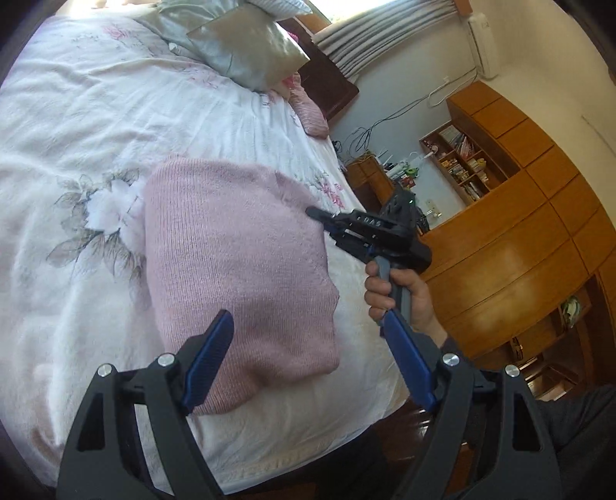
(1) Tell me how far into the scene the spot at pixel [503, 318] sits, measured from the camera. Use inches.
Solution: Roughly 51.9 in
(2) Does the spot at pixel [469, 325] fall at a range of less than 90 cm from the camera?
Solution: No
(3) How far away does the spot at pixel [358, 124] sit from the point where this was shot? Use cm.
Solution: Roughly 217.2 cm
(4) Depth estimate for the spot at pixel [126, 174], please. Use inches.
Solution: Roughly 7.8 in
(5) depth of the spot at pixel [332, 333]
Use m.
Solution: Roughly 0.309 m
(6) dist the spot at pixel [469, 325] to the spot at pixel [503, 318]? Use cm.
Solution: Roughly 30.2 cm
